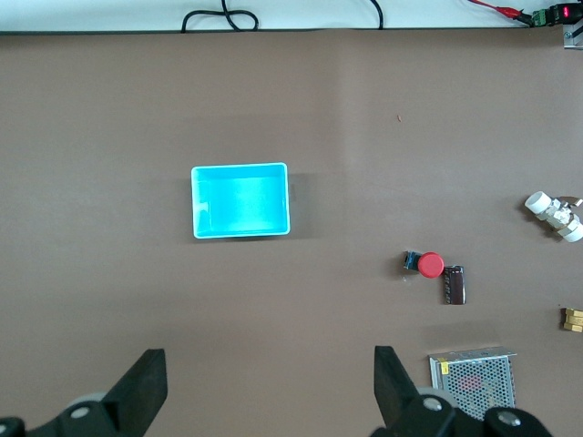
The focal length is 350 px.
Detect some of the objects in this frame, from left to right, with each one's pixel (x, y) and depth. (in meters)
- blue plastic tray: [230, 200]; 0.596 m
- red push button: [431, 265]; 0.517 m
- black capacitor: [454, 276]; 0.576 m
- metal power supply: [482, 380]; 0.563 m
- metal valve fitting: [557, 212]; 0.560 m

